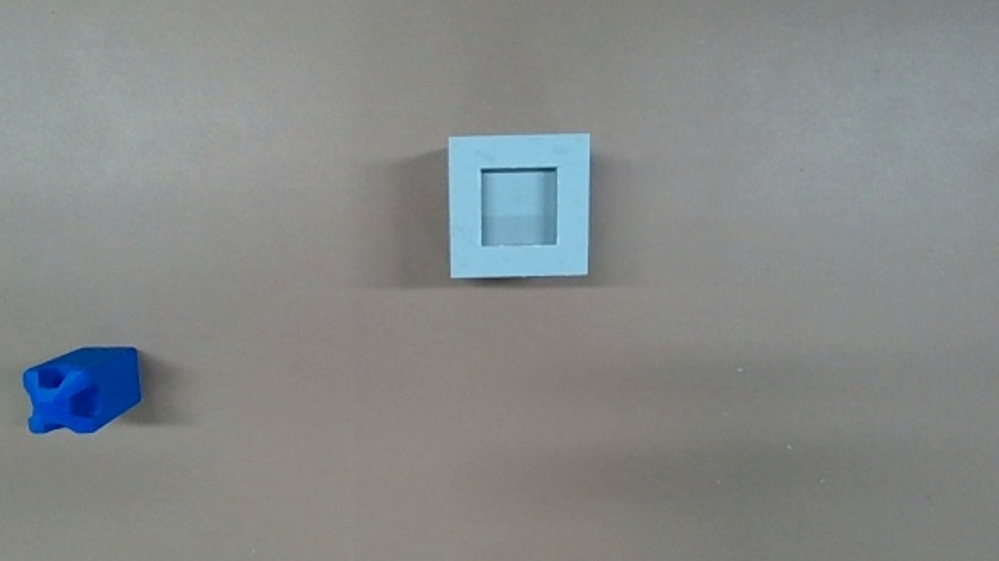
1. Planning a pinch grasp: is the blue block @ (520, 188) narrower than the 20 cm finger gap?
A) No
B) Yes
B
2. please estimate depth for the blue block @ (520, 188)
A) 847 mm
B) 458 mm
B
